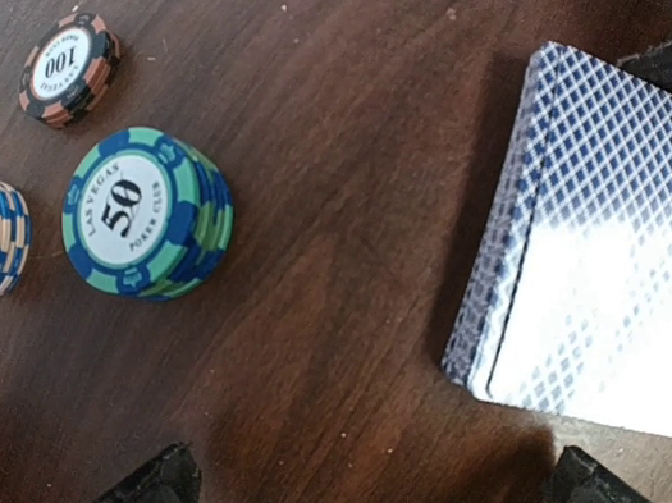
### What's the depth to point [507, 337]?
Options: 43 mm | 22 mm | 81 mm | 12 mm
81 mm

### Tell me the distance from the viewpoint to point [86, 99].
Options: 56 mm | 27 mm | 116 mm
116 mm

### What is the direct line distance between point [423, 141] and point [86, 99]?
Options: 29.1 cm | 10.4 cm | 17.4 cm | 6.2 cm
10.4 cm

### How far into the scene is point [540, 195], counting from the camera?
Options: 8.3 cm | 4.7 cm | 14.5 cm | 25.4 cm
8.3 cm

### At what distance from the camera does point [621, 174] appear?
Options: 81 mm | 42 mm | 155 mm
81 mm

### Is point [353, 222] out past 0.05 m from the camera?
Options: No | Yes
Yes

